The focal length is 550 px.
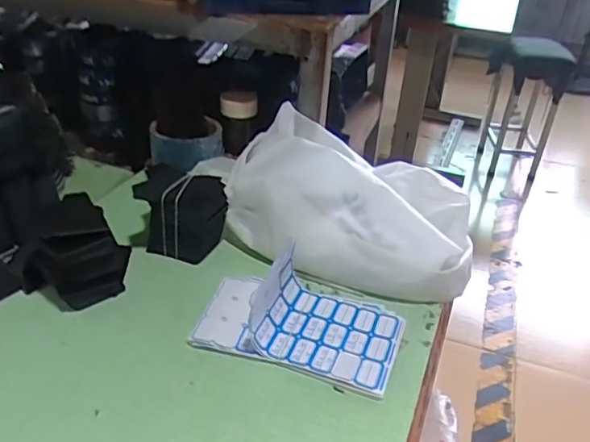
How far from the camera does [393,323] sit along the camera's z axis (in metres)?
0.634

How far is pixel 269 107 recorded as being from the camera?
2.855 feet

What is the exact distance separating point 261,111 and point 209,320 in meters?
0.396

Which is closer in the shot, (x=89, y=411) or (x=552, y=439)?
(x=89, y=411)

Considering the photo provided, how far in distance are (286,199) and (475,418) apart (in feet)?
3.490

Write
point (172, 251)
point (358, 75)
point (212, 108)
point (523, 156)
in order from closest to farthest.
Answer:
point (172, 251) → point (212, 108) → point (358, 75) → point (523, 156)

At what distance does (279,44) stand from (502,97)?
2.291 m

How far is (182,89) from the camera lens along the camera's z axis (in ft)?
2.868

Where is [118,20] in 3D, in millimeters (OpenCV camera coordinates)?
(-256, -291, 795)

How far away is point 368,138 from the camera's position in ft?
4.375

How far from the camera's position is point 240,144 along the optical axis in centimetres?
93.9

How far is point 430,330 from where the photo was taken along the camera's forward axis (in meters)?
0.638

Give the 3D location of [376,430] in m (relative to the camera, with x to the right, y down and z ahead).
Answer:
(0.077, 0.198, 0.517)

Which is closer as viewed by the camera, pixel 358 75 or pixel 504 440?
pixel 358 75

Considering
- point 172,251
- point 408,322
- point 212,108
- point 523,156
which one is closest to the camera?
point 408,322

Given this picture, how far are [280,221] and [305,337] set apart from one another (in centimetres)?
15.9

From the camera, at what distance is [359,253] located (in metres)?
0.669

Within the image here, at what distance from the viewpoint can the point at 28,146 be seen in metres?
0.691

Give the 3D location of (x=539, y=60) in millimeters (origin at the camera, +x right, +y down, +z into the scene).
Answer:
(1030, -674, 2305)

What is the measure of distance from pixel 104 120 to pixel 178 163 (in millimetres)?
208

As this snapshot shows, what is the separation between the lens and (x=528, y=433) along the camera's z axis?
5.671 feet

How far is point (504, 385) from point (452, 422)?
1.162 ft

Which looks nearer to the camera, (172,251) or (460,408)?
(172,251)
